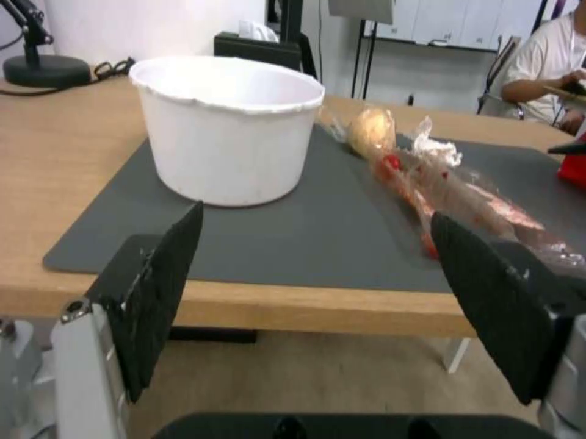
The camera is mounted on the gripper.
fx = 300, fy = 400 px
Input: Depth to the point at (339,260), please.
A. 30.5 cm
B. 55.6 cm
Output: A
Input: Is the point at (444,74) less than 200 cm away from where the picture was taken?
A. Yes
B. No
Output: B
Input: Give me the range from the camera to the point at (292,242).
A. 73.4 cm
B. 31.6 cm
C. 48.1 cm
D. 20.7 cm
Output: B
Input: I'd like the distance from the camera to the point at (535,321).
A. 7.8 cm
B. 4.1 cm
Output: A
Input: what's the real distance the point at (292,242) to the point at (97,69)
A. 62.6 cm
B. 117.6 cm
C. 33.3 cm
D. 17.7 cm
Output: A
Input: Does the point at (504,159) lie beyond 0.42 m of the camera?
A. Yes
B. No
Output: A
